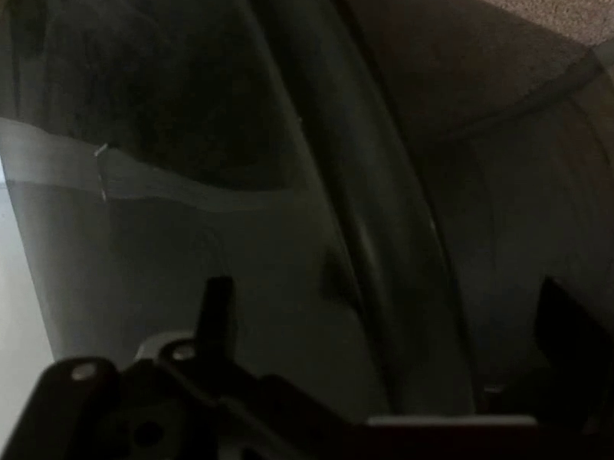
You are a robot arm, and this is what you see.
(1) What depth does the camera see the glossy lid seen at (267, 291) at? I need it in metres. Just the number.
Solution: 0.192
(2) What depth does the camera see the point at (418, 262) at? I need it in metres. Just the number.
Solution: 0.165
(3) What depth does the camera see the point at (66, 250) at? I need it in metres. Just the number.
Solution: 0.305
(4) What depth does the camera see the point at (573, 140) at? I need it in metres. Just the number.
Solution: 0.581
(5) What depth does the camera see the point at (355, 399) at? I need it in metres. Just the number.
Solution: 0.174
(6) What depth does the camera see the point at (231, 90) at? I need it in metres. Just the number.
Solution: 0.187
